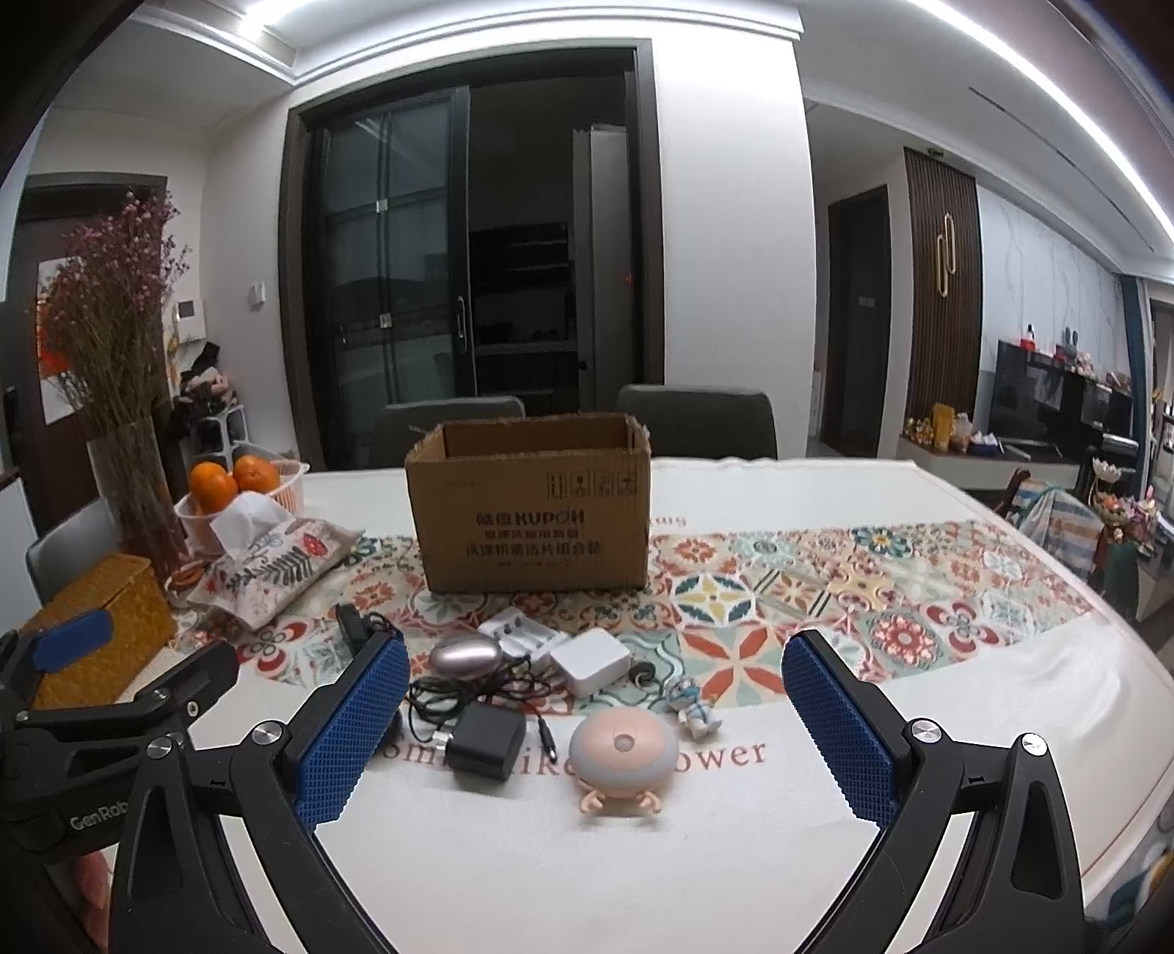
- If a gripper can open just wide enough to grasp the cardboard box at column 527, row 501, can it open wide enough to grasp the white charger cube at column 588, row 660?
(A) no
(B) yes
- (B) yes
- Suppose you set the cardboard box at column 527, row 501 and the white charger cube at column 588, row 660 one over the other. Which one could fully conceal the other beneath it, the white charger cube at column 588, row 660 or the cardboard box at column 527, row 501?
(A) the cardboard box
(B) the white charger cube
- (A) the cardboard box
